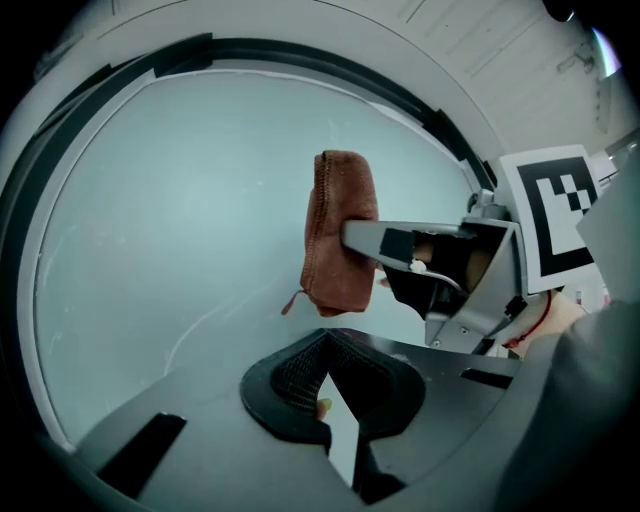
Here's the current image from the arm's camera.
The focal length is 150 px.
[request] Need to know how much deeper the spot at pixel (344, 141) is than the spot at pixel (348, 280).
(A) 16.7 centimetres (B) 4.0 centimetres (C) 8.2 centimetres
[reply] A
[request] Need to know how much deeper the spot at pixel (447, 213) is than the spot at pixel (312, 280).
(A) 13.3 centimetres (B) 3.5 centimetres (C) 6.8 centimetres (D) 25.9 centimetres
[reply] D
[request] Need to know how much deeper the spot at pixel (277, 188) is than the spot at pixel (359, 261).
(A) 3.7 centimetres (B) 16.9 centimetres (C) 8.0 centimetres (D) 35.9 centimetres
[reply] C
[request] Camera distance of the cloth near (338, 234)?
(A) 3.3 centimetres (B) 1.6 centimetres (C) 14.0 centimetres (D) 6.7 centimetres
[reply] C
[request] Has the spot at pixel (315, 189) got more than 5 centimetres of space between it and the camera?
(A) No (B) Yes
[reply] B
